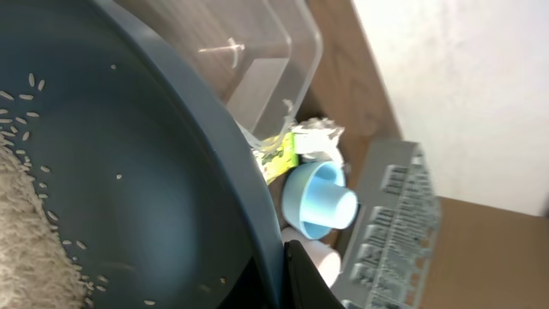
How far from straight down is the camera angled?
About 49°
